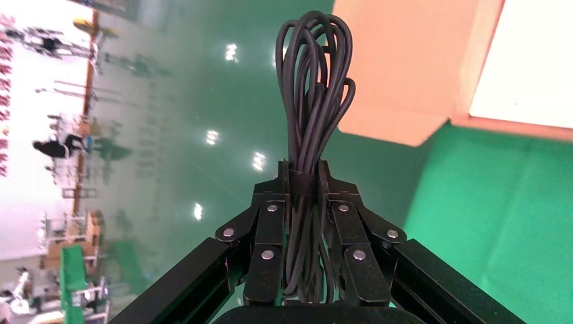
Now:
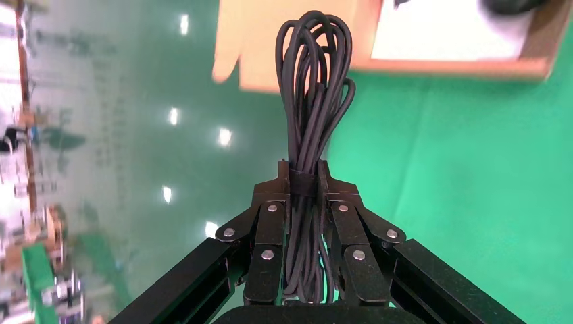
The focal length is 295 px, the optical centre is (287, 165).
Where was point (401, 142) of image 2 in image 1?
[497, 196]
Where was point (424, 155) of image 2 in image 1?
[523, 211]
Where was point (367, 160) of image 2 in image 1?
[458, 208]
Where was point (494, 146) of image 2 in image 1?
out of view
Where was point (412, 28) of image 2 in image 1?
[517, 93]
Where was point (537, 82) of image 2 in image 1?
out of view
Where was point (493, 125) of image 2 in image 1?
out of view
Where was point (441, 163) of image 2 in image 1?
[542, 220]
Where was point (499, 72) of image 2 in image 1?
out of view
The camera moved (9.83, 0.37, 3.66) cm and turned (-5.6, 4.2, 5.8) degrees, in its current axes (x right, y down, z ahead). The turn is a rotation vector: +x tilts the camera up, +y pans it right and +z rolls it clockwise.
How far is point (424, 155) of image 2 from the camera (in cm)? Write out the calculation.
Match in image 1: (523, 211)
Lens distortion: small
With the camera's turn undone = (523, 211) rotated by (5.6, -4.2, -5.8) degrees = (490, 159)
Parallax in x = 490 - 424 = 66 px
Pixels from centre = 490 - 287 = 203 px
Depth = (focal length * move right - pixels from centre * move ahead) / parallax = (295 * 9.83 - 203 * 3.66) / 66 = (2899.85 - 742.98) / 66 = 2156.87 / 66 = 32.7 cm
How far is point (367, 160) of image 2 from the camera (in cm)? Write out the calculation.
Match in image 1: (458, 208)
Lens distortion: small
With the camera's turn undone = (458, 208) rotated by (5.6, -4.2, -5.8) degrees = (431, 162)
Parallax in x = 431 - 367 = 64 px
Pixels from centre = 431 - 287 = 144 px
Depth = (focal length * move right - pixels from centre * move ahead) / parallax = (295 * 9.83 - 144 * 3.66) / 64 = (2899.85 - 527.04) / 64 = 2372.81 / 64 = 37.1 cm
